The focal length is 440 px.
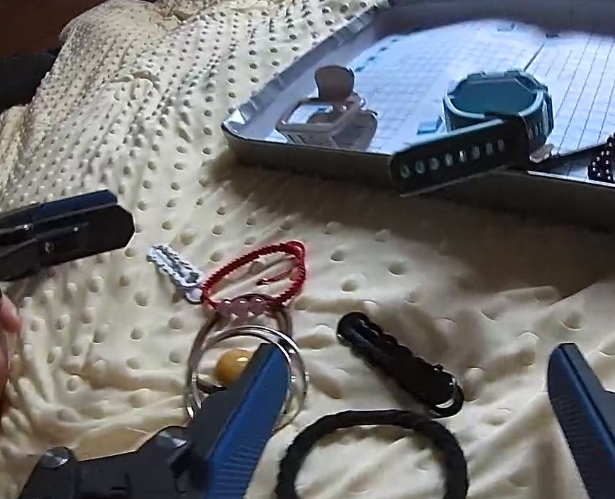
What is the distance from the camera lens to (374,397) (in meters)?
0.143

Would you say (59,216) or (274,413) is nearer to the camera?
(274,413)

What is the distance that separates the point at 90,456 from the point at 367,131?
0.750 feet

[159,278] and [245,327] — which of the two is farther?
[159,278]

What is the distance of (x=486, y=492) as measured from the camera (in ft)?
0.326

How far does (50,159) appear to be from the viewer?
37.5 centimetres

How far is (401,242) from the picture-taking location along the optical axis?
191 millimetres

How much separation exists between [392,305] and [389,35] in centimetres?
33.3

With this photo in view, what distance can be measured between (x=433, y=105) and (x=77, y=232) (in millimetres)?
225

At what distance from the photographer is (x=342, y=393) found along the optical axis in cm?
14.8

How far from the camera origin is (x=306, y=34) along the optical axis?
0.424 meters

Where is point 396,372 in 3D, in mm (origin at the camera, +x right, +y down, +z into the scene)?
(30, 43, 144)

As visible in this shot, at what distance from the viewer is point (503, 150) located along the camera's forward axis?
0.498 feet

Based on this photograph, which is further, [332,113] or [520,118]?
[332,113]

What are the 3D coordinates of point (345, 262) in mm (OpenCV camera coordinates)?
(17, 6, 195)

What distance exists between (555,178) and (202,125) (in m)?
0.285

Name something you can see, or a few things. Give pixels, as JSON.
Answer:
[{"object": "clear glassy bangle", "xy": [246, 368]}]

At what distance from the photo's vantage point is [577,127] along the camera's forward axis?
201 mm
